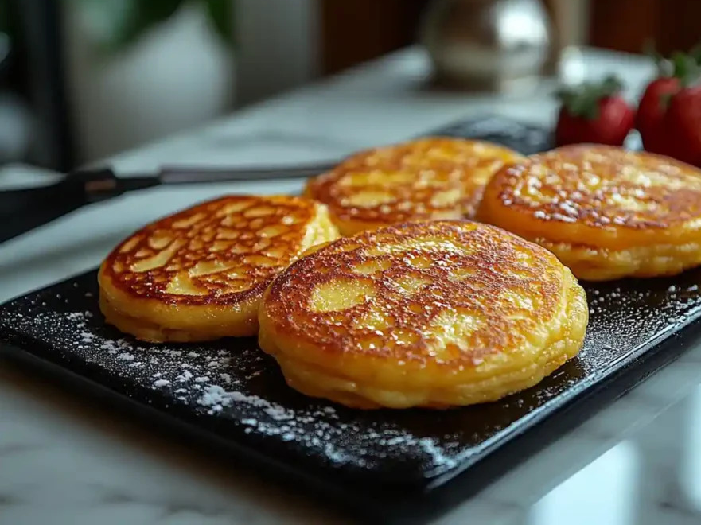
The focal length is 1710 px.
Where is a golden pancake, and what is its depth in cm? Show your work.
Pixel: (422, 316)
Edges: (261, 325), (586, 306)
Size in pixels = √((586 − 261)² + (325 − 306)²) = 326 px
Physical size ≈ 8.5 cm
Distance = focal length × physical size ÷ size in pixels = 1710 × 8.5 ÷ 326 = 44.6 cm
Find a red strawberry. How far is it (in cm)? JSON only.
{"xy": [688, 104], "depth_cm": 58.2}
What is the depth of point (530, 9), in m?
0.73
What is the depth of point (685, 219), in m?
0.51
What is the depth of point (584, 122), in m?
0.61
